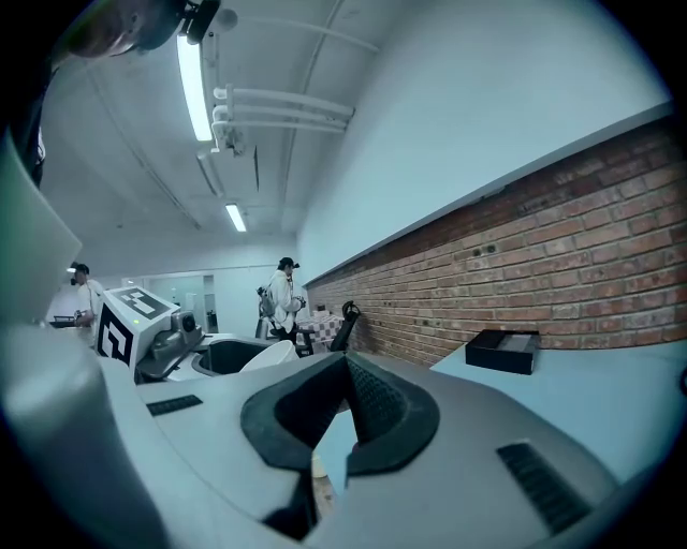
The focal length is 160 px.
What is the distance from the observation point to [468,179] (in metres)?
0.51

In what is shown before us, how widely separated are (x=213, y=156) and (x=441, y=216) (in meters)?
2.35

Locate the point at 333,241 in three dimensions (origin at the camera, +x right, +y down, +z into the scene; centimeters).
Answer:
(-15.4, -37.1, 191.6)

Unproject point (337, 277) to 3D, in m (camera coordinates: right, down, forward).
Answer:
(-0.121, 0.064, 2.265)

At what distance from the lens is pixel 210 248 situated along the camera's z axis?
12.231 ft

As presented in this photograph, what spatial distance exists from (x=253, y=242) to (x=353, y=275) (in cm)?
376.7

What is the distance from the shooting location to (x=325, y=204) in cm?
208.8

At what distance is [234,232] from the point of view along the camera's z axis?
4042 millimetres

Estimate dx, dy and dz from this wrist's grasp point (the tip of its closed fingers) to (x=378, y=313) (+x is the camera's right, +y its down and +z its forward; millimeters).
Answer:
(296, 316, 1307)

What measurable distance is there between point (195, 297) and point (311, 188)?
14.072 ft

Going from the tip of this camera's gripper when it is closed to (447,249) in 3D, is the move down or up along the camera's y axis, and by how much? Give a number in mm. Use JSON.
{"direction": "up", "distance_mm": 179}

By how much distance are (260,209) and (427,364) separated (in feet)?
13.15

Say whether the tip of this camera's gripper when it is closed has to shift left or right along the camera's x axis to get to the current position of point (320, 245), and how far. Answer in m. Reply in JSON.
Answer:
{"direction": "left", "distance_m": 0.389}

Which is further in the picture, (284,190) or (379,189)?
(284,190)

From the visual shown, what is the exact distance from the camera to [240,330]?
3.79m

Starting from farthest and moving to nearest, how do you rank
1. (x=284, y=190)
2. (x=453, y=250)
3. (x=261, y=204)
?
1. (x=261, y=204)
2. (x=284, y=190)
3. (x=453, y=250)

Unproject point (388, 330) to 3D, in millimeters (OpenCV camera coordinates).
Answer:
(354, 493, 1302)

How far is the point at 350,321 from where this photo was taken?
4.403 feet

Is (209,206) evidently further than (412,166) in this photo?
Yes

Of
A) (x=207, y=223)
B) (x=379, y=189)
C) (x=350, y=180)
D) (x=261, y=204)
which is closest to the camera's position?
(x=379, y=189)

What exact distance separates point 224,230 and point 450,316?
17.525ft

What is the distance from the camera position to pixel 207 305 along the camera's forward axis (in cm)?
365.8

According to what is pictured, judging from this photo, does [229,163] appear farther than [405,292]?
Yes

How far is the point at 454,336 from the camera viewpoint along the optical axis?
0.75 m

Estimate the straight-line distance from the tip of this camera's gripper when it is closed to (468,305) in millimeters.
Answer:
851

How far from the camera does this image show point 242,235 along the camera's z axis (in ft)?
13.53

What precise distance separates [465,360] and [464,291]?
0.34m
